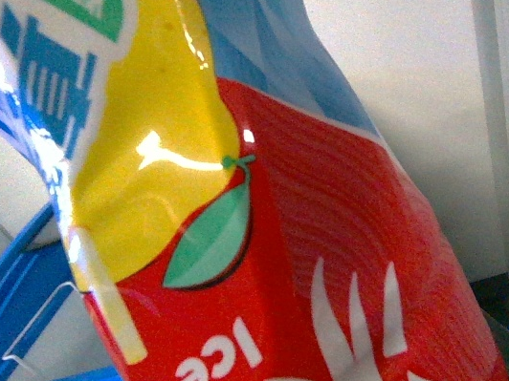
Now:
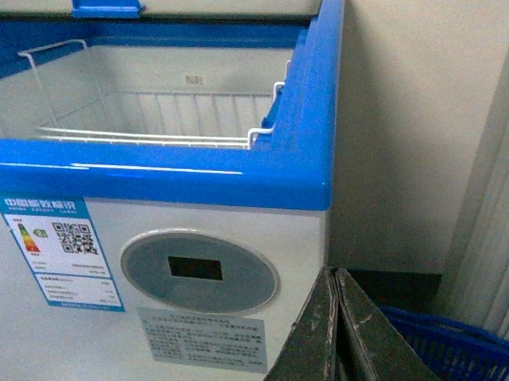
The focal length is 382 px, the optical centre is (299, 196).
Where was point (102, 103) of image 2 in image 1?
hidden
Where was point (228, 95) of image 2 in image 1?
hidden
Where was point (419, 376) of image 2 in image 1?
on the gripper
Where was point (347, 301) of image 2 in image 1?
on the gripper
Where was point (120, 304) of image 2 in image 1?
out of view
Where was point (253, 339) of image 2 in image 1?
out of view
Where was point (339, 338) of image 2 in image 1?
on the gripper
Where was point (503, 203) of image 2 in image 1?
out of view
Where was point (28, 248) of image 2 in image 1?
out of view
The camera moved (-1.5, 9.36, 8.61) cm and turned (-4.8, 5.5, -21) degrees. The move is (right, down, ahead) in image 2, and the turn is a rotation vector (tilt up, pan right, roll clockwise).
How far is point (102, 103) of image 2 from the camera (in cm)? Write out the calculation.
Match in image 1: hidden, so can't triangulate
Estimated depth ≈ 72.0 cm
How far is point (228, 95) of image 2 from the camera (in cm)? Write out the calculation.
Match in image 1: hidden, so can't triangulate
Estimated depth ≈ 71.5 cm
